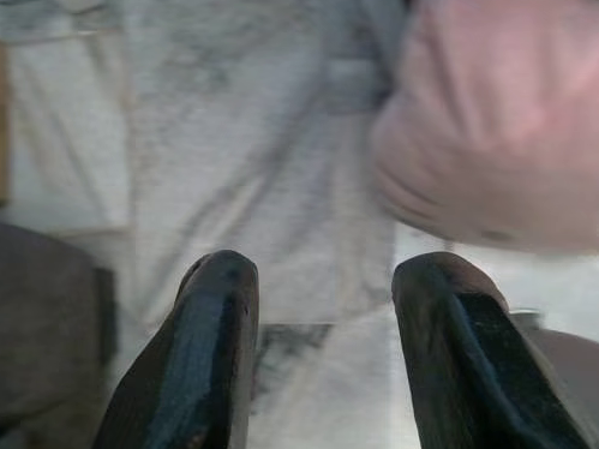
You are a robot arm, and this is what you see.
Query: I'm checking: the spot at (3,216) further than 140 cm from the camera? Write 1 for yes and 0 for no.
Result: 0
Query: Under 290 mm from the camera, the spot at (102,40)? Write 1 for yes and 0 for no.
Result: 0
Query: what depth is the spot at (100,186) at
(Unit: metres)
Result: The depth is 0.697 m.
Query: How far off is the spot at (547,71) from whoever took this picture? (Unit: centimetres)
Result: Close to 30.2 cm.
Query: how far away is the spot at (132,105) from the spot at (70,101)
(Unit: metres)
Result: I get 0.107 m.
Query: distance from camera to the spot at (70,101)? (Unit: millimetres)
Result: 715 mm.
